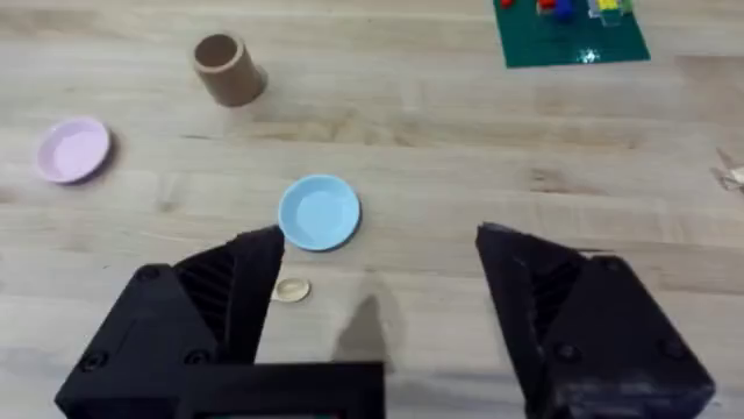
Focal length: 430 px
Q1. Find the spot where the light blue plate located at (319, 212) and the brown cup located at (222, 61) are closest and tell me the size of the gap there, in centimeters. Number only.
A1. 12

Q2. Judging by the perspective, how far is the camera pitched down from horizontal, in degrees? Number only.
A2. 68

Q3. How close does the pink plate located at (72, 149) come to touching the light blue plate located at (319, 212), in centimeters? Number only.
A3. 20

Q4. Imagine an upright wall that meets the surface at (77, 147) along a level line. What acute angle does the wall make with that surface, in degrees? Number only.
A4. 85

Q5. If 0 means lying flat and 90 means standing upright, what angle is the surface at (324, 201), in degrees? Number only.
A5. 4

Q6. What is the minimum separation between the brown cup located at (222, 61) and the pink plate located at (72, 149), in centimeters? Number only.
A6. 11

